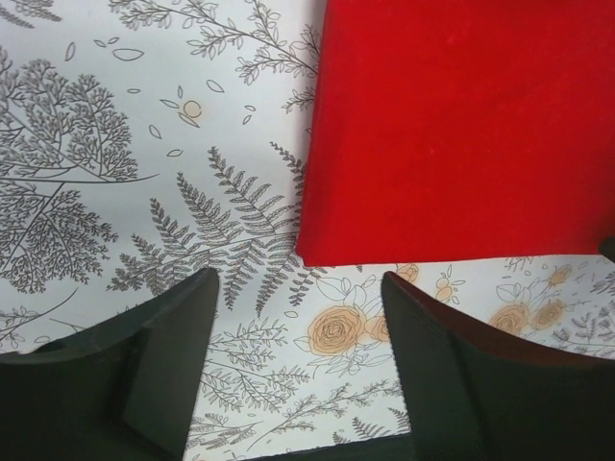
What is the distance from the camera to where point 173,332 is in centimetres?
10.0

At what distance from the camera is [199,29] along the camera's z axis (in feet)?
0.506

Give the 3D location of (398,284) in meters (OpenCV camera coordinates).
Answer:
(0.032, 0.017, 0.124)

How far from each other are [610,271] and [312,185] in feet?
0.902

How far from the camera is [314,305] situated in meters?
0.232

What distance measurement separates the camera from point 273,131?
7.10 inches

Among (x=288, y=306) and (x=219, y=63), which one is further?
(x=288, y=306)

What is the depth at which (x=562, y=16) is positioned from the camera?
0.593 ft

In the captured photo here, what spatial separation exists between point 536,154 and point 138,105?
0.214m

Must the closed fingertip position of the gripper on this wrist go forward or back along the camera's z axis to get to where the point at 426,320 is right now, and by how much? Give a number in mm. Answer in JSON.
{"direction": "back", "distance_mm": 56}

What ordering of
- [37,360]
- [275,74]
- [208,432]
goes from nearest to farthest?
[37,360] < [275,74] < [208,432]

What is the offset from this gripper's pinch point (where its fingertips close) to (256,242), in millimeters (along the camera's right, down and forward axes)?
(-22, -13, 53)

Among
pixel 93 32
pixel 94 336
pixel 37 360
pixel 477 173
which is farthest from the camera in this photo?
pixel 477 173

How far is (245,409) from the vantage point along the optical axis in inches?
9.97

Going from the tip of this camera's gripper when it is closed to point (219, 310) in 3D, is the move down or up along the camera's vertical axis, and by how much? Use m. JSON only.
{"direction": "down", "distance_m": 0.026}

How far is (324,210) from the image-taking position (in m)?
0.200

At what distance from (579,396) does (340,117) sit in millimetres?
154

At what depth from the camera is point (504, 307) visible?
284 millimetres

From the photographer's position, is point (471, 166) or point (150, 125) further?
point (471, 166)

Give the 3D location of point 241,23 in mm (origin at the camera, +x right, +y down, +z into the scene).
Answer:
(-25, -89, 158)

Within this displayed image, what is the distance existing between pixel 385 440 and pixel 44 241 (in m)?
0.291

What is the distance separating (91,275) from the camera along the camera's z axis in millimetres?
185

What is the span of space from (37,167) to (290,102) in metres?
0.114

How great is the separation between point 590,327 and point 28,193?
0.422 metres

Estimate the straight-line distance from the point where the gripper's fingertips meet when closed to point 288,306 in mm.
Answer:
82

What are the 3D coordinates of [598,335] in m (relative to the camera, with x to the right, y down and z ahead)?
(0.271, 0.092, 0.338)

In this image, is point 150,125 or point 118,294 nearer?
point 150,125
